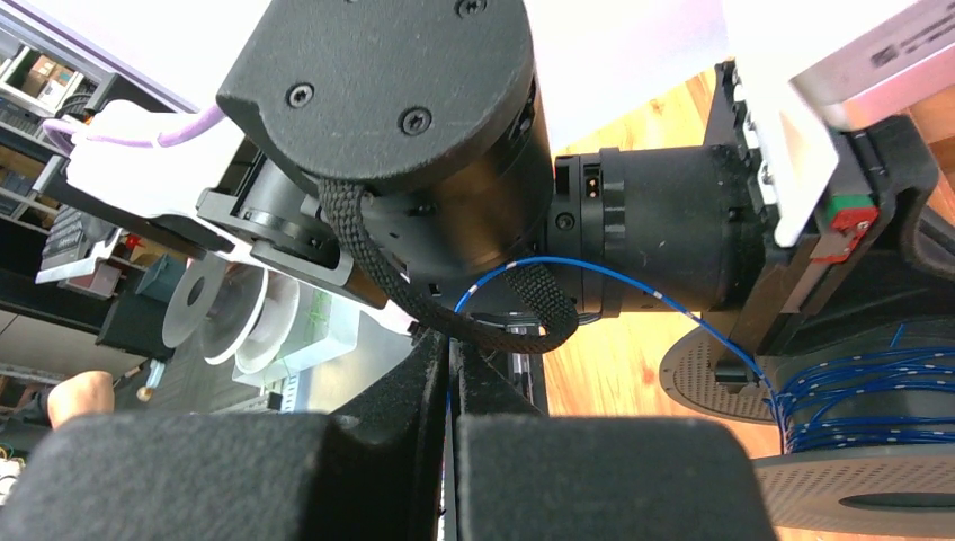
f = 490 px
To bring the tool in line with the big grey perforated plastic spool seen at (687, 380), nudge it right.
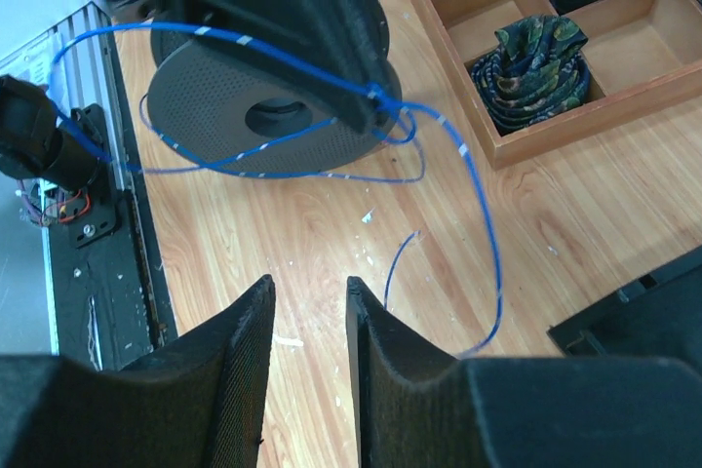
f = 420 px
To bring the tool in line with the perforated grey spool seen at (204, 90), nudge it left.
